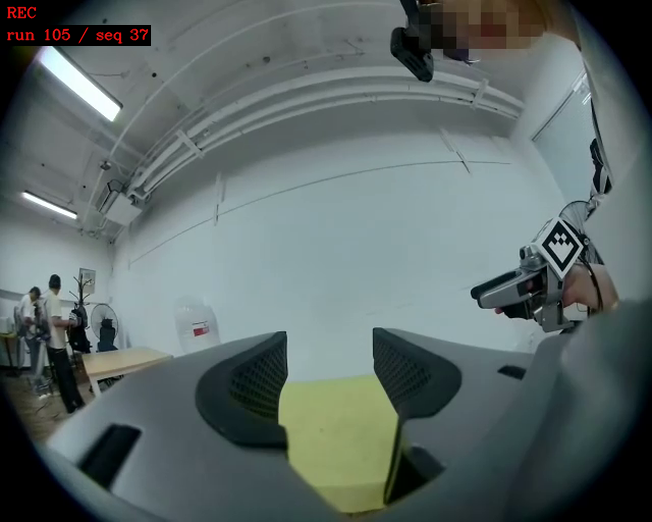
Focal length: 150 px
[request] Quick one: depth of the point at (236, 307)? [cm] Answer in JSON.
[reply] {"answer_cm": 111.0}
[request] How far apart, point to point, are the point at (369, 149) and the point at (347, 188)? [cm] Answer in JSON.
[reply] {"answer_cm": 51.1}
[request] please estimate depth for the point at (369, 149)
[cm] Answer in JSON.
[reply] {"answer_cm": 123.0}
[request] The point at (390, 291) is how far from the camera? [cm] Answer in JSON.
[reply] {"answer_cm": 96.8}
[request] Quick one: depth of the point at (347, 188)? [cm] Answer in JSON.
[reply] {"answer_cm": 116.5}
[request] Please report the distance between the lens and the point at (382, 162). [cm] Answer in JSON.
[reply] {"answer_cm": 117.4}
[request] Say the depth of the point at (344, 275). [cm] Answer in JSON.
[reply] {"answer_cm": 103.6}
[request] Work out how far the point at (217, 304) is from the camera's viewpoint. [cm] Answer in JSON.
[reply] {"answer_cm": 114.1}
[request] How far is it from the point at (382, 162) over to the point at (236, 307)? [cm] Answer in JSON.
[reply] {"answer_cm": 173.6}
